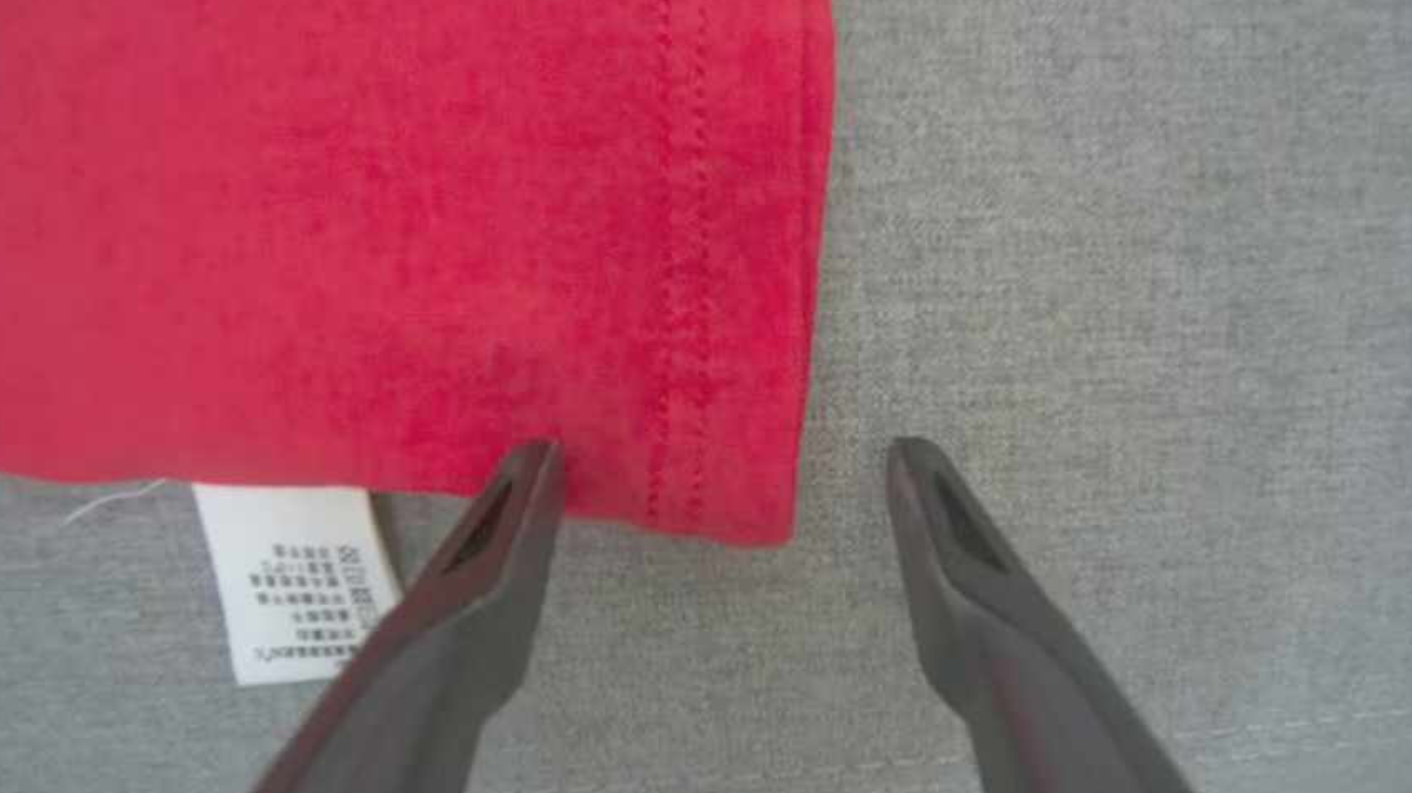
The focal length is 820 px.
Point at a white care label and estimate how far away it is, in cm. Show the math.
Pixel: (294, 580)
Edges: (217, 591), (389, 553)
Size in pixels = sqrt((389 - 217)^2 + (591 - 553)^2) = 176 px
Real size: about 2.4 cm
Depth = focal length * real size / size in pixels = 820 * 2.4 / 176 = 11.2 cm
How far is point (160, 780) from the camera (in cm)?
11.5
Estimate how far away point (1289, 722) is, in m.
0.124
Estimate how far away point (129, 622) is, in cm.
10.8
